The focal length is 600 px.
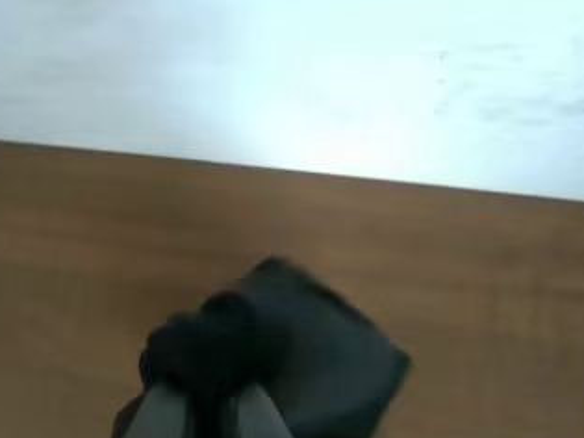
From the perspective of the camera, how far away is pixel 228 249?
62.1cm

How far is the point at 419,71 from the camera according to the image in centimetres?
51.0

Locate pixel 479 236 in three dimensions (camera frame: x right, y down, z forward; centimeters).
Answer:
(18.2, 1.9, 62.8)

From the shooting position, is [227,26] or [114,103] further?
[114,103]

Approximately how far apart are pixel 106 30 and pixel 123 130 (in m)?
0.15

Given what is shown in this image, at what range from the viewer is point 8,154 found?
2.239 ft

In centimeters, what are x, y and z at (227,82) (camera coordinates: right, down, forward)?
(-6.0, -12.3, 55.0)

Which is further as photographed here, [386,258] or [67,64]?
[386,258]

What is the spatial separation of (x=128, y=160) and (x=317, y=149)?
8.59 inches

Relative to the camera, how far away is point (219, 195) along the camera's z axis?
2.140 feet

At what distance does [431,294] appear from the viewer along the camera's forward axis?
1.964ft

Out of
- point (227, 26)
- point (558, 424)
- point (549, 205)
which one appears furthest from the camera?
point (549, 205)

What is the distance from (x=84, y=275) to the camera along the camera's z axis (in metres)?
0.61

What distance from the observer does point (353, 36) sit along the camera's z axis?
0.48 meters

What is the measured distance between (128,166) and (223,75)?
19.2 cm

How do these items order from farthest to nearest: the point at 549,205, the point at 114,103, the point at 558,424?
the point at 549,205, the point at 114,103, the point at 558,424

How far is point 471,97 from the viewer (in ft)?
1.74

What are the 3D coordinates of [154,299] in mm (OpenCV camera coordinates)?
(-139, 82, 595)

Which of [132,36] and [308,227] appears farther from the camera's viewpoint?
[308,227]

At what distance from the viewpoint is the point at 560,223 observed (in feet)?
2.08

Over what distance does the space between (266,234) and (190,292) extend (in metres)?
0.10

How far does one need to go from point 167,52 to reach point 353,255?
26.5 cm

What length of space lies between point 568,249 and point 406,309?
16.7cm
